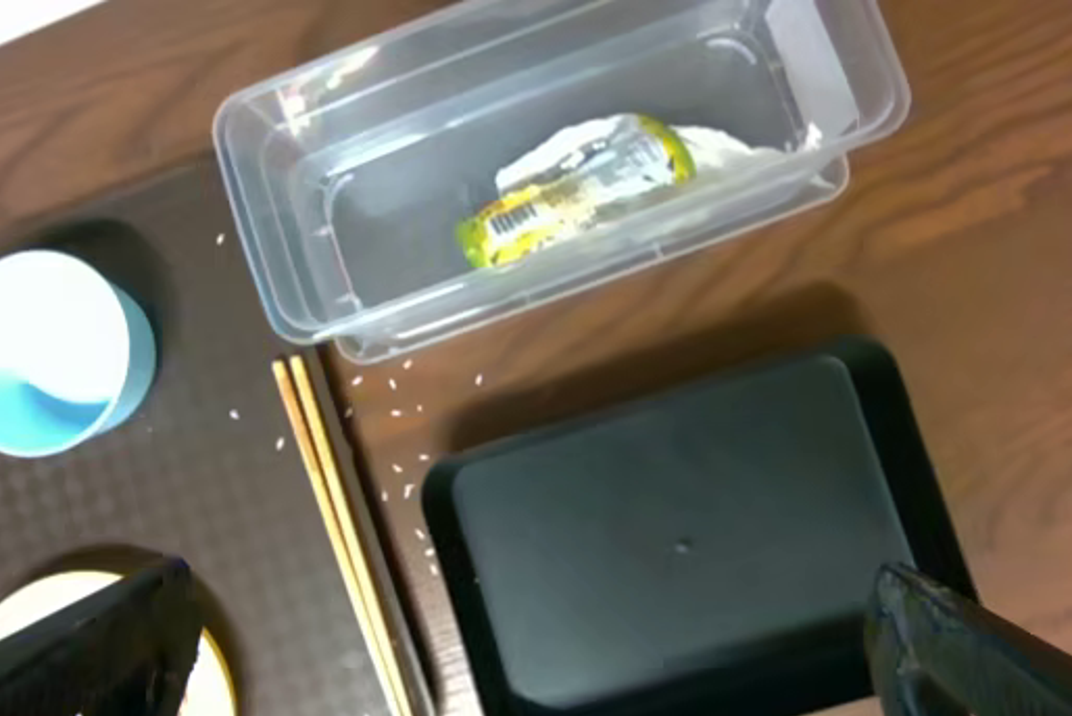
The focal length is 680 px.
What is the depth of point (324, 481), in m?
0.42
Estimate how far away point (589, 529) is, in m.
0.40
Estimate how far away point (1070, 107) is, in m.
0.40
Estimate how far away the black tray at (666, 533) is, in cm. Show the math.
Real size ≈ 27.3 cm
Opposite edges: (463, 635), (938, 491)
Apparent size = √((938 - 463)² + (635 - 491)²) = 496 px
Depth = focal length × real size / apparent size = 680 × 27.3 / 496 = 37.4 cm
